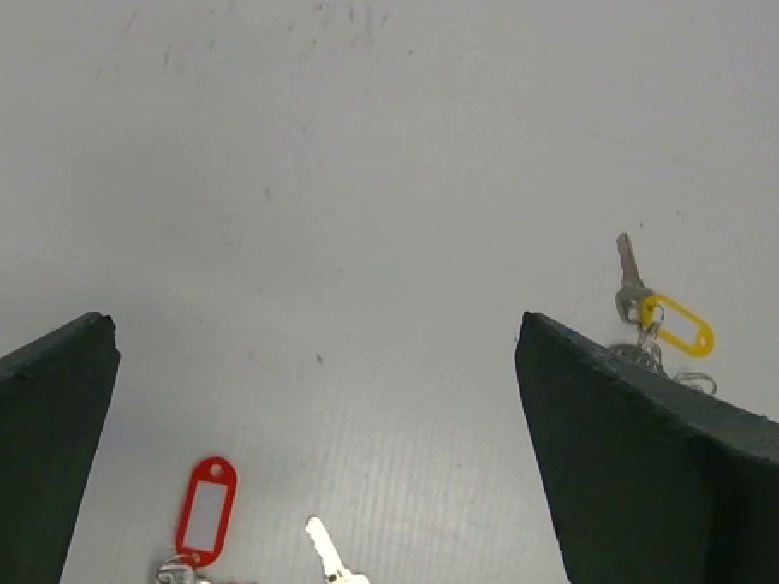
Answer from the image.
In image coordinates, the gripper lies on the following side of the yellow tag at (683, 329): left.
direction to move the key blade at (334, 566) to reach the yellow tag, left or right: right
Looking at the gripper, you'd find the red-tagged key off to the left in this shot.
